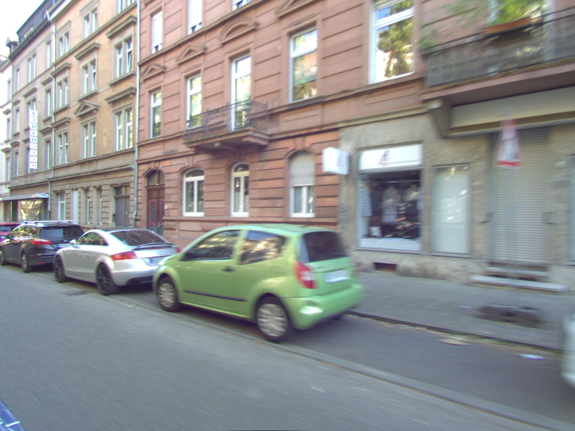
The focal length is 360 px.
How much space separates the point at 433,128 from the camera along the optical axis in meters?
8.49

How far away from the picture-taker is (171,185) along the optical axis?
15.0m

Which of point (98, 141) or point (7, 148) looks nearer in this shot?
point (98, 141)

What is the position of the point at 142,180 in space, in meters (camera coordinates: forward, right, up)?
(16.57, -6.83, 1.60)

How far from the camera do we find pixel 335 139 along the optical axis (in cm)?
1012

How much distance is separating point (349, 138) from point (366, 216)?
6.90ft

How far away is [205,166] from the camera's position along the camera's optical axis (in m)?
13.6

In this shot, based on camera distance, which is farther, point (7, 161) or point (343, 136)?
point (7, 161)

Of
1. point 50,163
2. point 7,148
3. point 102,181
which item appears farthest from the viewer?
point 7,148

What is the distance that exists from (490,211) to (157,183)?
14343 millimetres

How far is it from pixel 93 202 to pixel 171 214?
7.56 m

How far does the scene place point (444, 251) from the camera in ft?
27.4

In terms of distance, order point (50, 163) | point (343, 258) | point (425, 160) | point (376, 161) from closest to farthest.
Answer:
point (343, 258), point (425, 160), point (376, 161), point (50, 163)

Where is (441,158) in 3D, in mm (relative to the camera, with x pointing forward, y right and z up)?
(8351, 3486, 1253)

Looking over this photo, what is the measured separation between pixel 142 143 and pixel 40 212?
53.5 ft

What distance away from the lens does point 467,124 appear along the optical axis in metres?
7.87

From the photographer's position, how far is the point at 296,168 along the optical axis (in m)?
11.3

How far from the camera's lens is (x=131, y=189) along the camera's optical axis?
16.8 metres

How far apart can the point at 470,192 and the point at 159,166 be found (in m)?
12.3

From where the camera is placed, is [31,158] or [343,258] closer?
[343,258]

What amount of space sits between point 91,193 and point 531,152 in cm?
1999

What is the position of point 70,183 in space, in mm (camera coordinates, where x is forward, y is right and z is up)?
(21192, -13227, 1915)

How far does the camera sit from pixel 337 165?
932 cm
